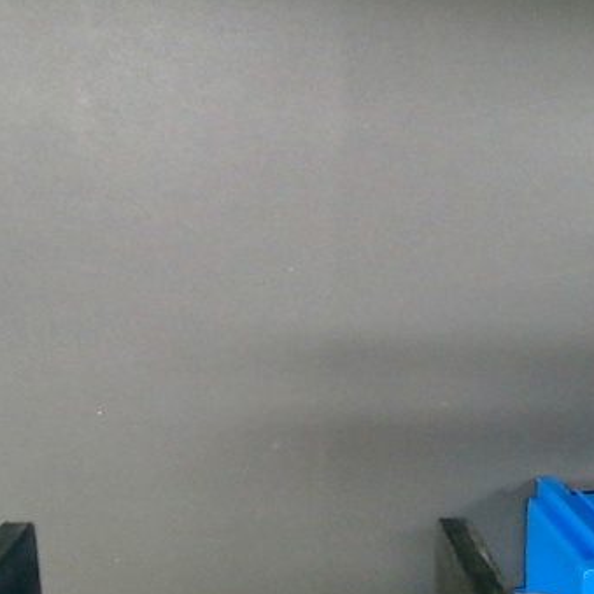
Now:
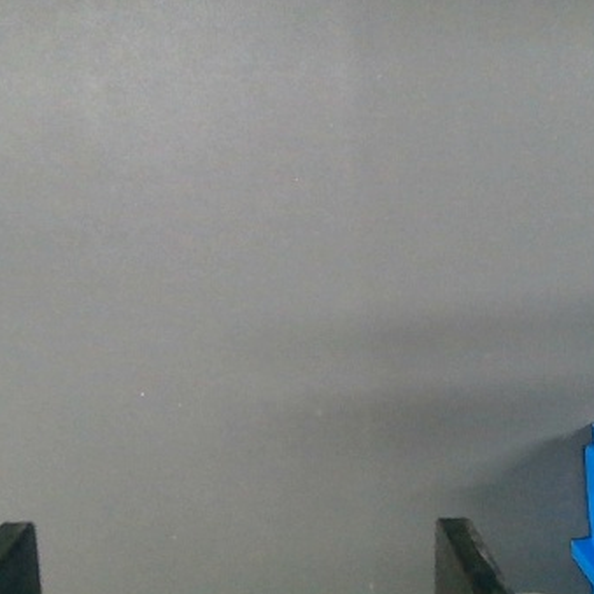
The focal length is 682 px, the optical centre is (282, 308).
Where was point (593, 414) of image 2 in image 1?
[538, 468]
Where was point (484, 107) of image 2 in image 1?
[463, 166]
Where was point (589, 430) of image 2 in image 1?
[533, 483]
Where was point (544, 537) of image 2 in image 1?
hidden
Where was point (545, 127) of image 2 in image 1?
[519, 190]
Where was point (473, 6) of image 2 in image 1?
[462, 68]
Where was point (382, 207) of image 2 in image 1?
[357, 251]
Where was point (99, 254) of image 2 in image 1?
[70, 269]
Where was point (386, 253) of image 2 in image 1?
[356, 295]
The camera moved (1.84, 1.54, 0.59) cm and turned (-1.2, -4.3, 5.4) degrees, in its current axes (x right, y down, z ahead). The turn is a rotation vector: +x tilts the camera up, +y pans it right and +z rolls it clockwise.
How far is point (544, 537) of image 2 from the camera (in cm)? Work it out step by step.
Match in image 1: hidden, so can't triangulate
Estimated depth ≈ 63.4 cm
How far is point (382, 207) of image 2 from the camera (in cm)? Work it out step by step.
Match in image 1: (357, 251)
Lens distortion: small
With the camera's turn undone = (357, 251) rotated by (1.2, 4.3, -5.4) degrees = (403, 227)
Parallax in x = 403 − 382 = 21 px
Pixels from centre = 403 − 282 = 121 px
Depth = (focal length × move right − pixels from centre × move ahead) ÷ parallax = (682 × 1.84 − 121 × 0.59) ÷ 21 = (1254.88 − 71.39) ÷ 21 = 1183.49 ÷ 21 = 56.4 cm
